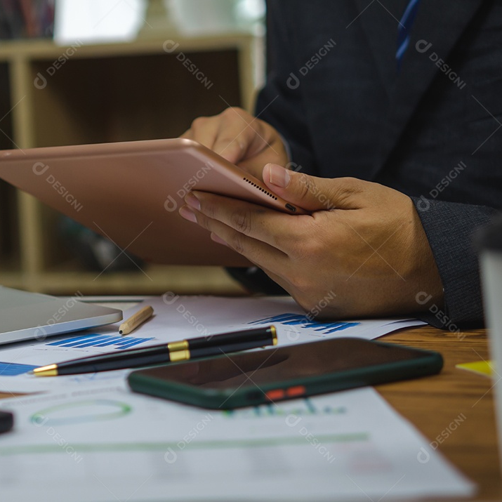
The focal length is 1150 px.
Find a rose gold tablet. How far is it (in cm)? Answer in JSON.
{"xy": [135, 193], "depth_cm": 66.1}
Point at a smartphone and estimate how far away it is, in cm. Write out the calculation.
Location: (285, 372)
Endpoints: (130, 386), (439, 357)
Size in pixels = sqrt((439 - 130)^2 + (386 - 357)^2) = 310 px
Real size: about 14.1 cm
Distance from the camera = focal length * real size / size in pixels = 1150 * 14.1 / 310 = 52.3 cm
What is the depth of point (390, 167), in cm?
84.2
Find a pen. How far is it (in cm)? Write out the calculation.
Location: (166, 353)
Endpoints: (34, 374), (274, 335)
Size in pixels = sqrt((274 - 34)^2 + (374 - 335)^2) = 243 px
Real size: about 12.0 cm
Distance from the camera = focal length * real size / size in pixels = 1150 * 12.0 / 243 = 56.8 cm
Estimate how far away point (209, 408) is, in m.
0.489
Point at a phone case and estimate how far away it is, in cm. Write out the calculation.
Location: (283, 386)
Endpoints: (135, 390), (442, 366)
Size in pixels = sqrt((442 - 135)^2 + (390 - 366)^2) = 308 px
Real size: about 13.5 cm
Distance from the camera = focal length * real size / size in pixels = 1150 * 13.5 / 308 = 50.4 cm
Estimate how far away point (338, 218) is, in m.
0.654
